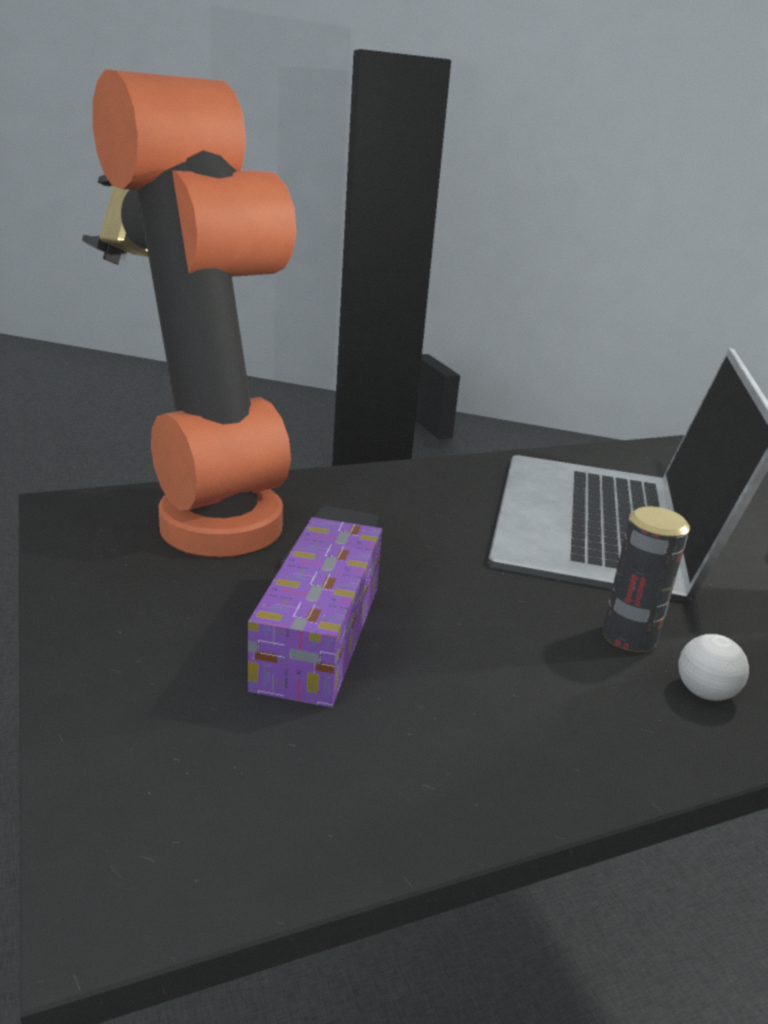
Compare the depth of the laptop at x=596, y=503 and the box at x=314, y=613. Which is farther?

laptop

Can you tell how far point x=259, y=653 is from the camera in metres?

0.652

Give me the direct distance from point x=339, y=511 to point x=156, y=259. Measure in metres.

0.348

Quick one: depth of the can at x=644, y=578 in metres?

0.726

Tell me the distance from the camera to point x=702, y=449. Measure in metres.

0.984

Does the ball at x=713, y=667 fall at a range of less than 1 m from the camera?

yep

Looking at this photo, what's the depth of point x=156, y=259 in metres?

0.801

What's the distance between the laptop at x=596, y=503 and the can at x=644, y=578 in metres?

0.316

